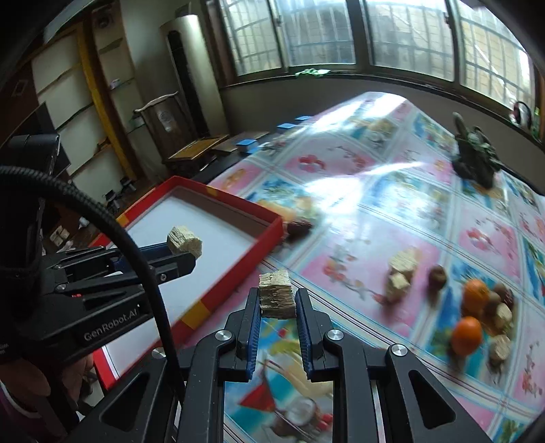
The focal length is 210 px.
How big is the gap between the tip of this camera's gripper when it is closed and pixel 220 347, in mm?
62

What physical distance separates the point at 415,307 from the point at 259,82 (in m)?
1.81

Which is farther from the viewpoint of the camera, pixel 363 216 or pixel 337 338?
pixel 363 216

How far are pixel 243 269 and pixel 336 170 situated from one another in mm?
233

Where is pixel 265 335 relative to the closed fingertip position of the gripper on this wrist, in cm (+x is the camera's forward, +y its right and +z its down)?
(4.4, -0.9, 4.6)

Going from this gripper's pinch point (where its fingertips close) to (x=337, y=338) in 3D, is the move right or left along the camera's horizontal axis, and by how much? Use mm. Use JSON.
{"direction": "right", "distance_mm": 24}

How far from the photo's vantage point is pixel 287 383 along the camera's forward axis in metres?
0.14

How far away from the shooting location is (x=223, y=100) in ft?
5.44

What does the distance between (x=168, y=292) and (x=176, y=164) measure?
147.6 cm

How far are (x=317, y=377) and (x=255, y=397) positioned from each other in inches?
4.28

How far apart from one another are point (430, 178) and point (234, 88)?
1879 mm

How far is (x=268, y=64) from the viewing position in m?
1.38

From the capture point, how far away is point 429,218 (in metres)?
0.23

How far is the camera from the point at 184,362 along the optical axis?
0.06 meters

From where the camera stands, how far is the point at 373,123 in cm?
36.2

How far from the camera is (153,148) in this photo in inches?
61.48

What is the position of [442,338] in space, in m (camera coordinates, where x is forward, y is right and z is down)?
(0.131, 0.155, 0.088)

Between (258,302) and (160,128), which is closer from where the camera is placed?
(258,302)

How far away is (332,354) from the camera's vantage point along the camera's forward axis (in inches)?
2.80

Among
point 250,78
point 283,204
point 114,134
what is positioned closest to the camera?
point 283,204

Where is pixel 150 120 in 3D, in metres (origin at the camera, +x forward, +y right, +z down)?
(1.211, -0.954, -0.937)

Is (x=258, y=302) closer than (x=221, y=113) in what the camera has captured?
Yes

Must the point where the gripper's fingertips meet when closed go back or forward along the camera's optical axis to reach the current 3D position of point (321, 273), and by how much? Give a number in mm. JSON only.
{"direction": "forward", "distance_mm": 79}

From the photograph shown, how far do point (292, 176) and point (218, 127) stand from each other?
1.75 metres

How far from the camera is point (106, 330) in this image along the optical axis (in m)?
0.07

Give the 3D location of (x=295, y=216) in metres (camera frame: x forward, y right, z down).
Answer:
(0.273, 0.028, -0.034)

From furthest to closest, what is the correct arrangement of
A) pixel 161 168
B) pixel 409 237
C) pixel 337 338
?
pixel 161 168
pixel 409 237
pixel 337 338
